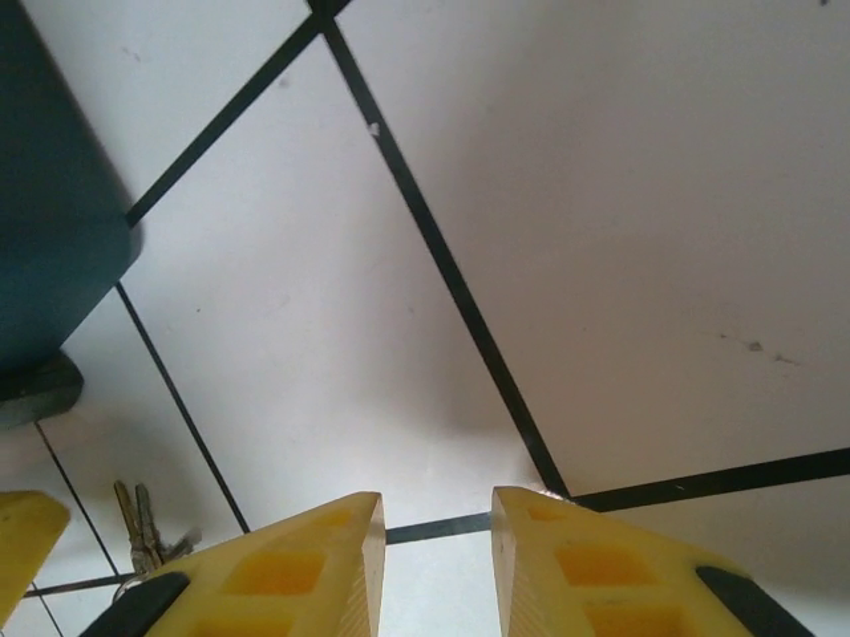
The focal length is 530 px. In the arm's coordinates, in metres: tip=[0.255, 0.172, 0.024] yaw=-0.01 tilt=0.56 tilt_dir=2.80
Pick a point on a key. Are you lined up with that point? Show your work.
Key: at (136, 538)
Spot straight below the gripper: (474, 475)
Offset right in the image ≈ -0.133 m
Offset up in the image ≈ -0.066 m
Image right, in the arm's axes = (cos(yaw), sin(yaw)) = (cos(-0.01), sin(-0.01)) = (1.000, -0.010)
Image up, in the arm's axes = (-sin(yaw), cos(yaw)) = (0.010, 1.000)
Move = offset right × image right + offset up × image up = -0.133 × (1.000, -0.010) + (-0.066) × (0.010, 1.000) = (-0.134, -0.065) m
New position = tip + move = (0.255, 0.172) + (-0.134, -0.065) = (0.121, 0.107) m
Distance to move = √((-0.134)² + (-0.065)²) = 0.149 m
Lined up (within 0.02 m)? 0.149 ≥ 0.02, so no
